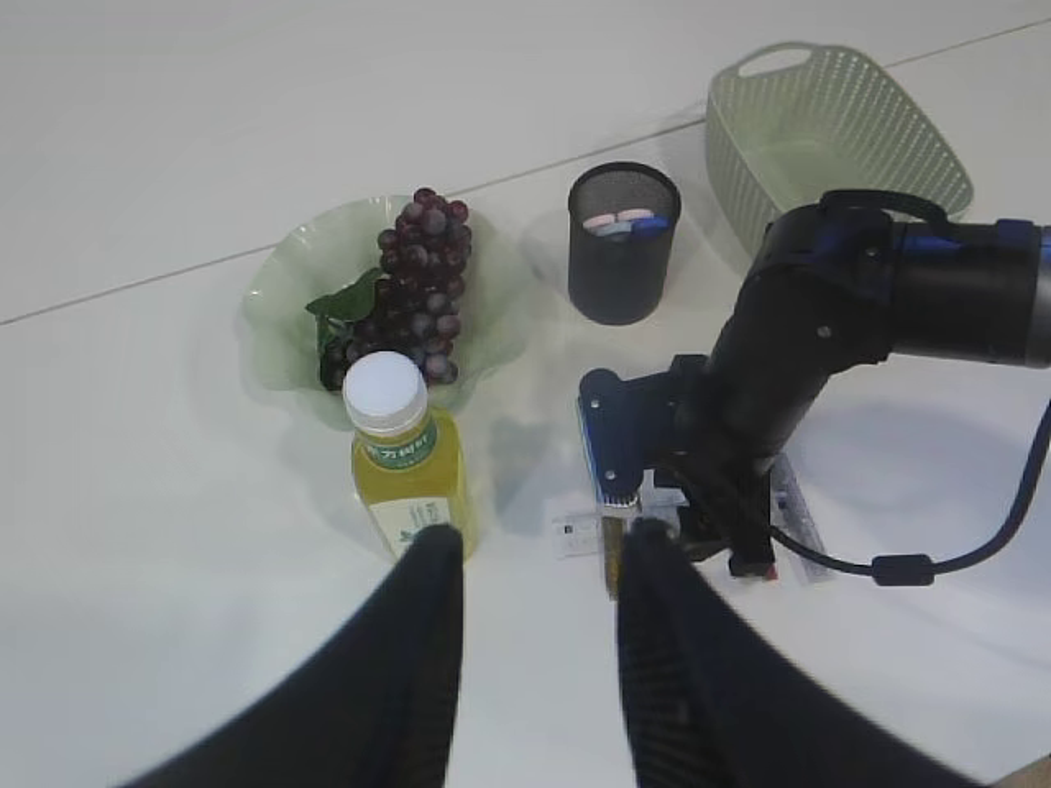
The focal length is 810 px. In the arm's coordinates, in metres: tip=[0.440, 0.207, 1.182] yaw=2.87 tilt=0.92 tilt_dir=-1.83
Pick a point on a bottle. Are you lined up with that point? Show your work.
Bottle: at (406, 458)
Going straight down, the gripper lands: below the image
Error right in the image ~ -0.072 m
Error up in the image ~ 0.146 m
Image right, in the arm's axes = (cos(yaw), sin(yaw)) = (cos(2.87), sin(2.87)) = (-0.963, 0.268)
Image up, in the arm's axes = (-sin(yaw), cos(yaw)) = (-0.268, -0.963)
Move = error right * image right + error up * image up = -0.072 * (-0.963, 0.268) + 0.146 * (-0.268, -0.963) = (0.030, -0.160) m
Goal = tip + move = (0.440, 0.207) + (0.030, -0.160) = (0.470, 0.047) m
Length of the move = sqrt(0.030**2 + (-0.160)**2) = 0.163 m
Lined up (within 0.02 m)? 0.163 >= 0.02, so no
